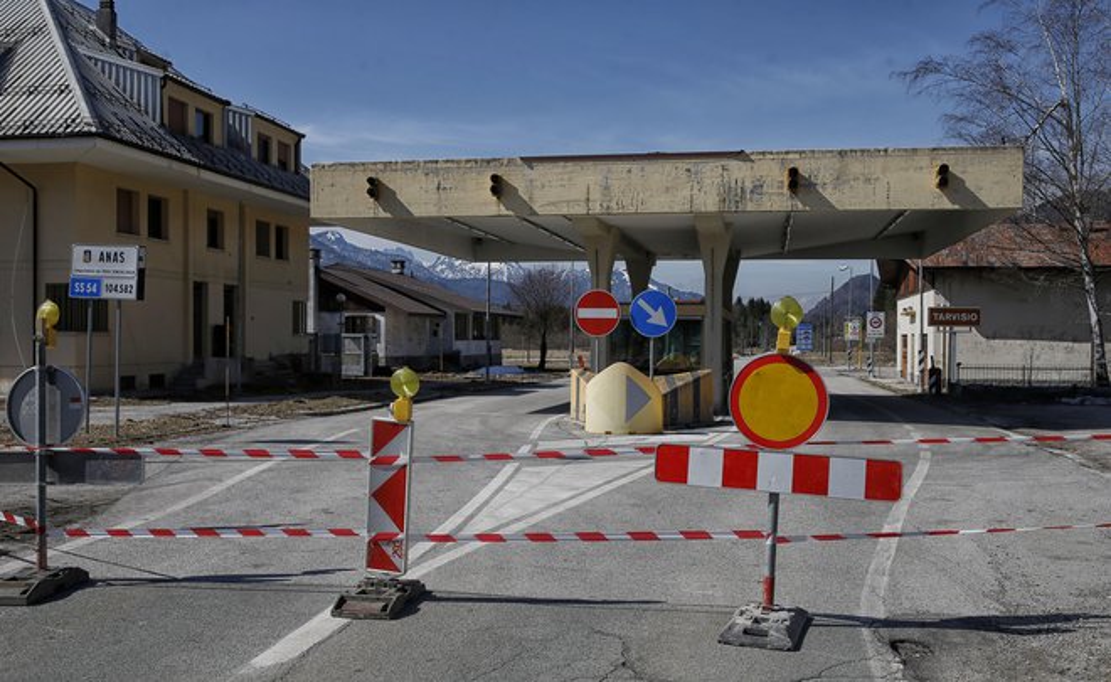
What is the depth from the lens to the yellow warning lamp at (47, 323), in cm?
752.5
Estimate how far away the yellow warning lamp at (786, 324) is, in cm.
589.1
